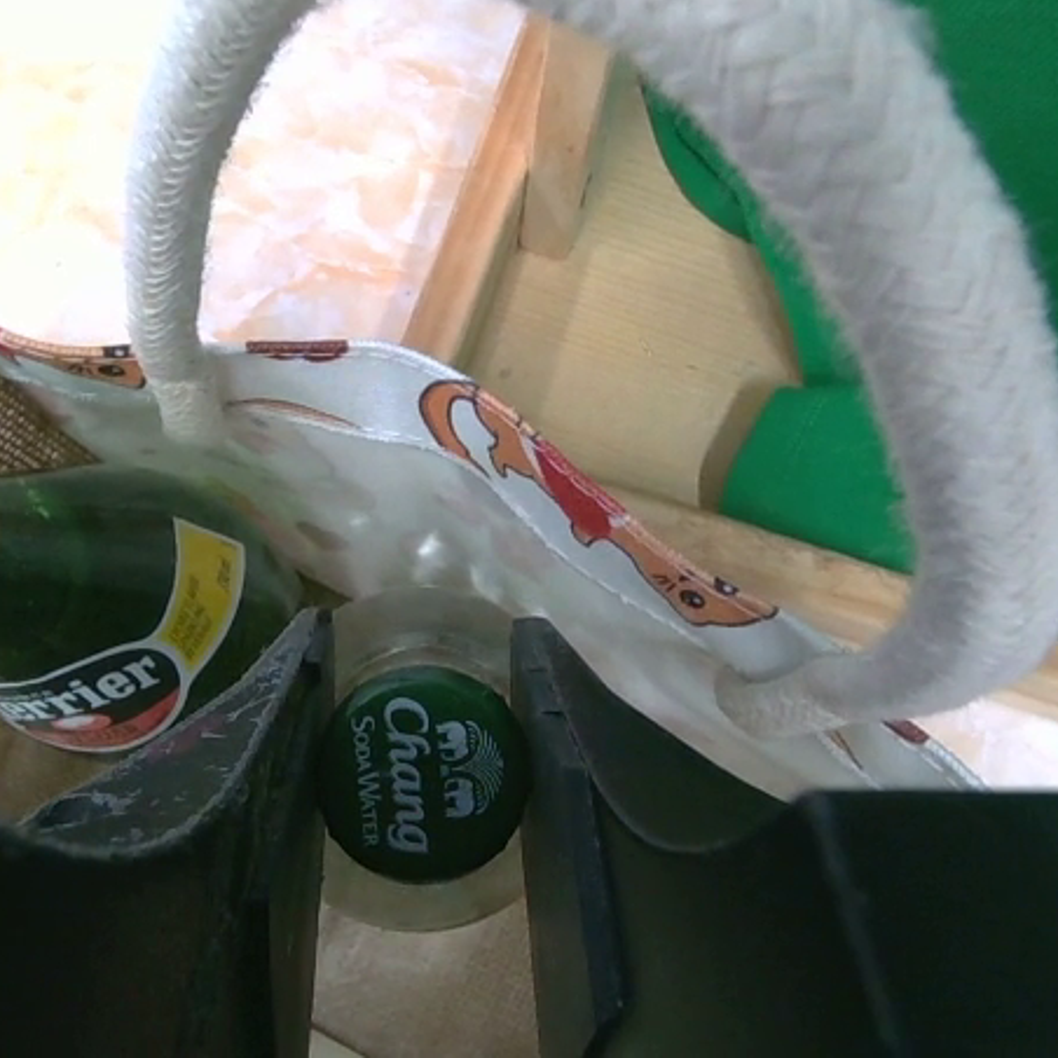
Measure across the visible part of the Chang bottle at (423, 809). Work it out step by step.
Actual size ≈ 5.0 cm
Edges: (423, 588), (423, 930)
Size in pixels = 930 − 588 = 342 px
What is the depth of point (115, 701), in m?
0.161
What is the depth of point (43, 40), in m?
0.326
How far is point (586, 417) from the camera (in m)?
0.294
